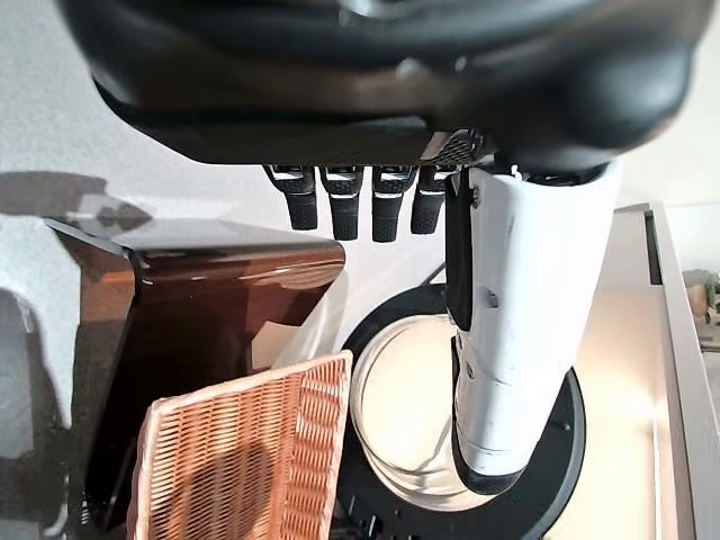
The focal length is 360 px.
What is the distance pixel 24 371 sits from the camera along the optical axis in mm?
523

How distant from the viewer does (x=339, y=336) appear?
107.9 centimetres

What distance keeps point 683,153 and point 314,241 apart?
1.605 meters

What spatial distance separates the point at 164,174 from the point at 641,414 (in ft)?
4.074

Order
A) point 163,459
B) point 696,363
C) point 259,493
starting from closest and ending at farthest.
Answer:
point 163,459 < point 259,493 < point 696,363

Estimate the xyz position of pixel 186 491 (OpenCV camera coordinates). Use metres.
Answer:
(-0.193, 0.230, 0.378)

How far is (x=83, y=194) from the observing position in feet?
1.861

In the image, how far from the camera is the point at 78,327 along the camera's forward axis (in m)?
0.570

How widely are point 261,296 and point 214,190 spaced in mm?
380

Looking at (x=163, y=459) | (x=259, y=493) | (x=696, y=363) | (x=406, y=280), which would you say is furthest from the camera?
(x=406, y=280)

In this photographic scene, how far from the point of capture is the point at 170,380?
1.498 ft

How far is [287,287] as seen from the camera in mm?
490

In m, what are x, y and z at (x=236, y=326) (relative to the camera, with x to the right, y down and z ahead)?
(-0.176, 0.074, 0.473)

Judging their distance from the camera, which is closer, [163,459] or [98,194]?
[163,459]

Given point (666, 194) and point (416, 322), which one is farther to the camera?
point (666, 194)

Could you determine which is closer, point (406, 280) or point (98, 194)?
point (98, 194)

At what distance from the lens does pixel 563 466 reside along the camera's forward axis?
0.455m

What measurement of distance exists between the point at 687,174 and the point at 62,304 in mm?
1964

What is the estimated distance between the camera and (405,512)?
1.724ft

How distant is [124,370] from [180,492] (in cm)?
13.9

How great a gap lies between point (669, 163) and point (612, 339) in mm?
909

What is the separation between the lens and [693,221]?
57.16 inches

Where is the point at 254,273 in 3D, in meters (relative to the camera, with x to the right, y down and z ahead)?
(-0.134, 0.004, 0.416)
